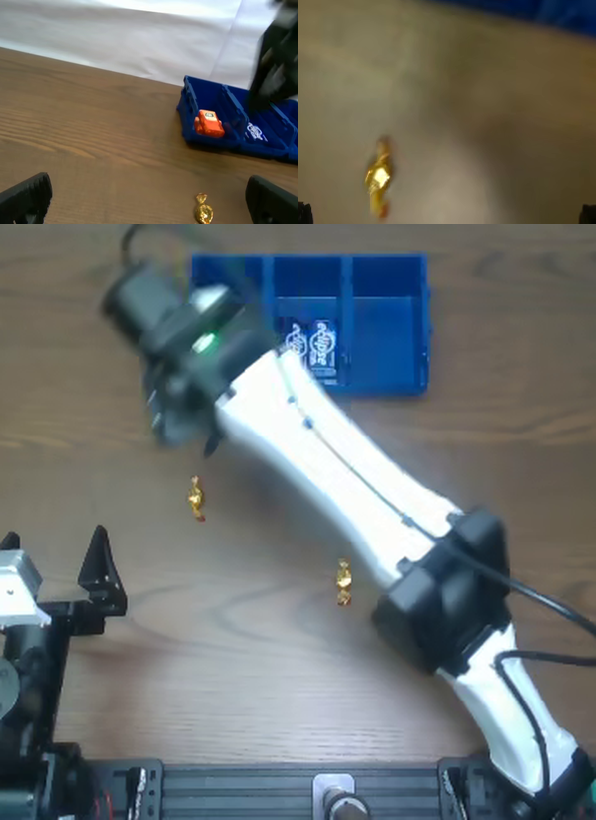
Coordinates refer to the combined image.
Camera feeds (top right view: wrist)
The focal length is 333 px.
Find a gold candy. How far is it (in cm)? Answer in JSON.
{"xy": [378, 183], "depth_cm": 25.5}
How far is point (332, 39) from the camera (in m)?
0.246
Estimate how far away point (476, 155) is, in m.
0.255
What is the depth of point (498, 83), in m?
0.250
